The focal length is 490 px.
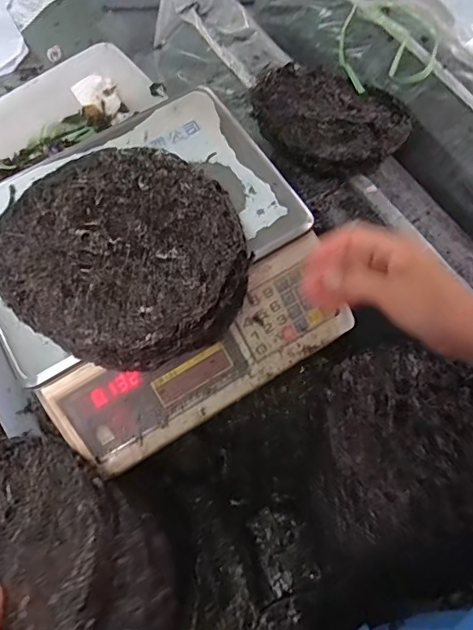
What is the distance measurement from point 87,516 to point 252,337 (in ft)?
0.753

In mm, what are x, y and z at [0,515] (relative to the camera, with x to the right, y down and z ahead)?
(-235, 199, 489)

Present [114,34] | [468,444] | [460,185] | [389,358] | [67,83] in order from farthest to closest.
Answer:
[114,34], [67,83], [460,185], [389,358], [468,444]

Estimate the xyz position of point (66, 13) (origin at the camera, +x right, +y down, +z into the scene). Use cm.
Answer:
(-35.9, -63.8, 101.0)

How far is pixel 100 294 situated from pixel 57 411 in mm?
151

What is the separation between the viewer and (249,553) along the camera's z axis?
0.547 metres

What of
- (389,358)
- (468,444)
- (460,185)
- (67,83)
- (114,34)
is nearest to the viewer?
(468,444)

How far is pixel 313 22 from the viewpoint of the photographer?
30.05 inches

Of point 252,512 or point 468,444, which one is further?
point 252,512

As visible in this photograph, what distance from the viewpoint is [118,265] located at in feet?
1.354

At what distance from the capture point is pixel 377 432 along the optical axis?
18.72 inches

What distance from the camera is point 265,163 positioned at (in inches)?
20.53

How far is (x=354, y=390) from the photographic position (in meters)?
0.508

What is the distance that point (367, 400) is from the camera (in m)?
0.499

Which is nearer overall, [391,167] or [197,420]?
[197,420]

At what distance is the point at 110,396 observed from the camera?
49.1 cm

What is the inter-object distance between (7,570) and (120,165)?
396 millimetres

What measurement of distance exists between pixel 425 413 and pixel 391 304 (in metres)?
0.186

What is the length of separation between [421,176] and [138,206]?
0.442 m

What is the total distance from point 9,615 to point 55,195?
1.244 feet

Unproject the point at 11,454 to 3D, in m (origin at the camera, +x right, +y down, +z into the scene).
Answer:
(-0.232, 0.144, 0.506)

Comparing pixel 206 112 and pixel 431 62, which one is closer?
pixel 206 112

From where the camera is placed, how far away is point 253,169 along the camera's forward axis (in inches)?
20.39
